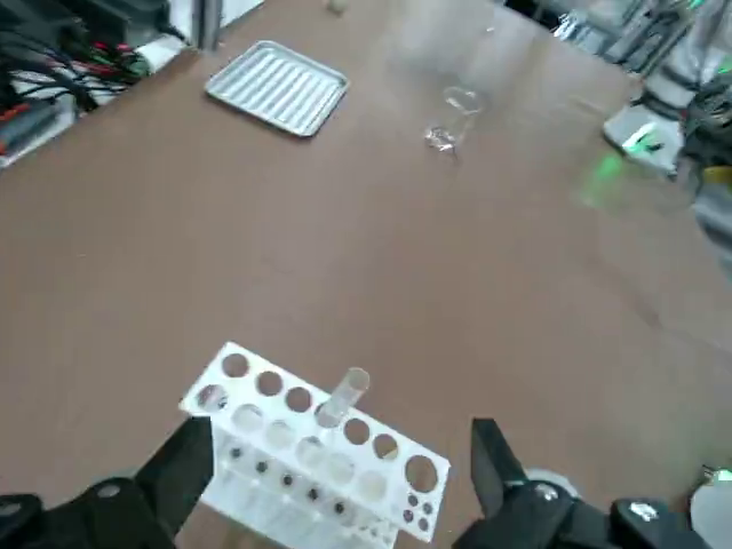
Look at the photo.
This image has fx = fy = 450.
Checking: how far is the test tube at [341, 397] from my camera right now (cm)? Number only.
33.9

What is the distance between the camera and the spot at [63, 389] (cm)? Number only.
40.7

Is the spot at [74, 82] or the spot at [443, 191] the nearer one?
spot at [74, 82]

The spot at [574, 133] to the test tube at [341, 397], how far (cm)? Number only.
111.1

What's the depth of the spot at [371, 486] in this frame (cm)? Number only.
35.0

